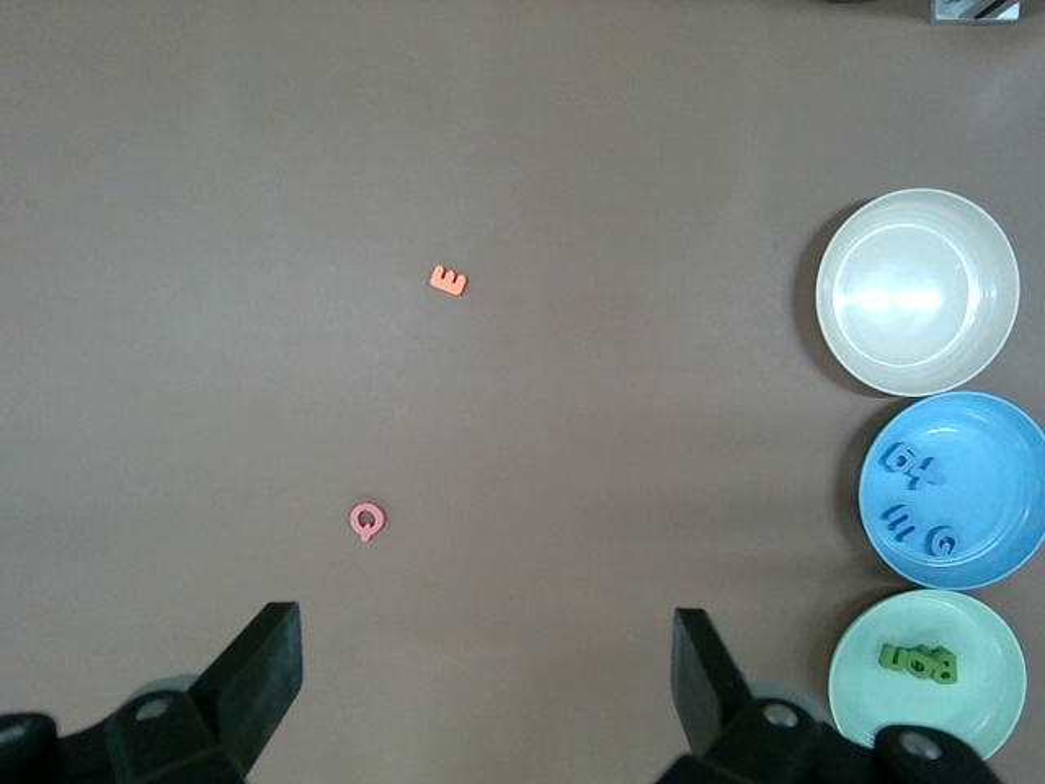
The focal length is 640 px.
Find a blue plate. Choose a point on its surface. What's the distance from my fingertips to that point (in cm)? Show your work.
Where the fingertips would meet: at (487, 638), depth ≈ 16.4 cm
Blue plate: at (952, 481), depth ≈ 63.4 cm
Forward = object depth - fingertip depth = 63.4 - 16.4 = 47.0 cm
Right of the fingertips ≈ 44.0 cm
Down from the fingertips ≈ 2.1 cm
Total distance = sqrt(forward^2 + right^2 + down^2) = sqrt(47.0^2 + 44.0^2 + 2.1^2) = 64.4 cm
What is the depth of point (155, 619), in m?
0.642
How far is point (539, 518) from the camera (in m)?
0.639
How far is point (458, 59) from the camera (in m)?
0.610
